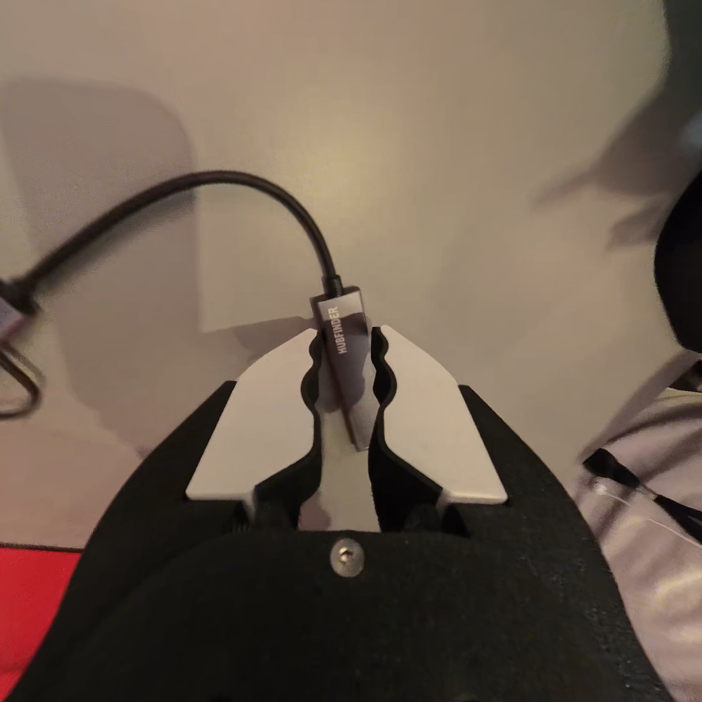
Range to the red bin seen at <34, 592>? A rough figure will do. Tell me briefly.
Maybe 140 mm.

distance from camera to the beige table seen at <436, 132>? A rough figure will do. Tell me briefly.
The camera is 118 mm from the beige table seen at <436, 132>.

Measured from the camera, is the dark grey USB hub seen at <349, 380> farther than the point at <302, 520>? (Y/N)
N

